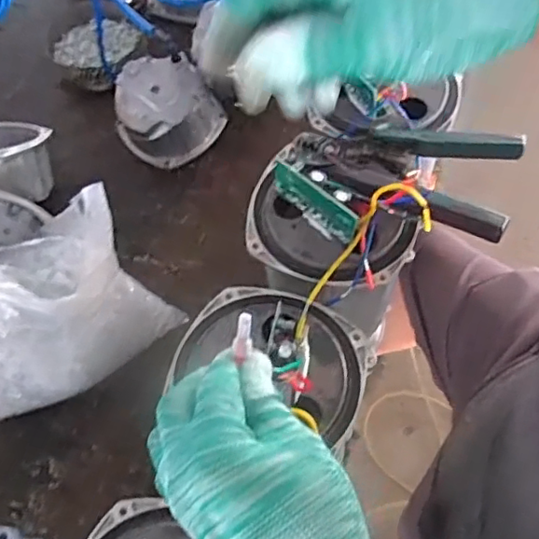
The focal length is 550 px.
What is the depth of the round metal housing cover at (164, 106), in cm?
74.1
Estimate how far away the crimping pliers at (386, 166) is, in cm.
42.8
